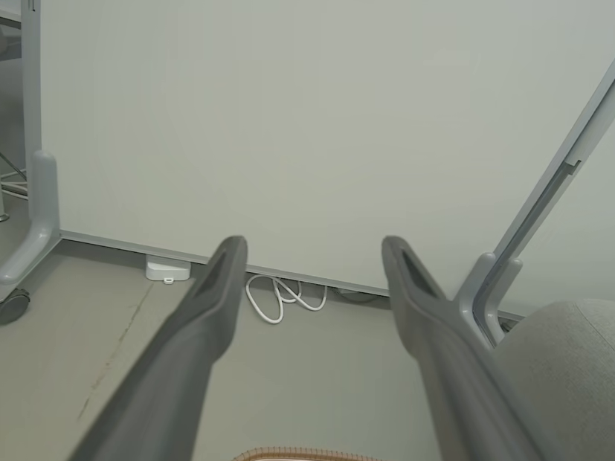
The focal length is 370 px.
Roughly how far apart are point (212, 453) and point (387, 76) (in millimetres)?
658

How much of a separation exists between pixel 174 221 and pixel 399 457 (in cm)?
59.9

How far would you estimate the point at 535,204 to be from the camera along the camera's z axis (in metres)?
0.761

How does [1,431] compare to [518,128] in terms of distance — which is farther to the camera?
[518,128]

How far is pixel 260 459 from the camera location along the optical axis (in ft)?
1.366

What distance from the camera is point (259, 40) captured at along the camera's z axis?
57.0cm

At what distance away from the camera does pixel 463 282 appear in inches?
34.33

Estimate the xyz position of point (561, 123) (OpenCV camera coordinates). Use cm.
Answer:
(49.3, -20.8, 66.3)

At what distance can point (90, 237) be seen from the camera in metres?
0.750

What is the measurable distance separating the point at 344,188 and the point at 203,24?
0.371 metres

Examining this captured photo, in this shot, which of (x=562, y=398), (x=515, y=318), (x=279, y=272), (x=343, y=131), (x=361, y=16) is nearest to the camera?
(x=562, y=398)

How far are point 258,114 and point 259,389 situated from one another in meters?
0.484

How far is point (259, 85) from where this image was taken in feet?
1.991

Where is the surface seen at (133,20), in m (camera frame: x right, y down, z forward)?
(-0.265, -0.320, 0.548)

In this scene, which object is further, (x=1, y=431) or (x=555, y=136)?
(x=555, y=136)

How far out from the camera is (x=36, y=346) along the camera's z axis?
60.4 centimetres

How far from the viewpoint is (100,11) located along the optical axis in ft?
1.770

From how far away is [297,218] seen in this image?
2.462 ft

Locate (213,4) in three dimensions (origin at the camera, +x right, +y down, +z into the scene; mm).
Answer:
(-141, -343, 541)

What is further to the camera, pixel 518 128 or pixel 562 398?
pixel 518 128

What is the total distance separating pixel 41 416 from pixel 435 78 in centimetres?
80.4

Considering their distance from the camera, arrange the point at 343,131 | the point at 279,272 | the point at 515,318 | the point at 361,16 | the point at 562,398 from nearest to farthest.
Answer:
the point at 562,398, the point at 361,16, the point at 343,131, the point at 279,272, the point at 515,318

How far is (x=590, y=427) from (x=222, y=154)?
68.8cm
